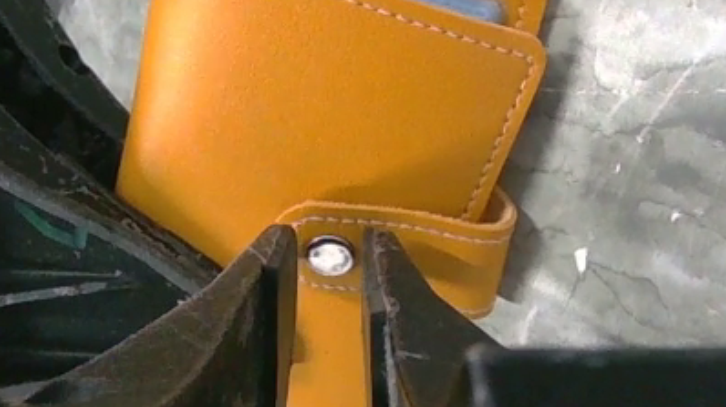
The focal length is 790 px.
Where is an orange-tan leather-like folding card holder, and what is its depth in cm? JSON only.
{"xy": [342, 55], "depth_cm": 14.1}
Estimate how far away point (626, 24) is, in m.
0.132
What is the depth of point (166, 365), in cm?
8.3
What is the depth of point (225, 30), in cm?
14.4
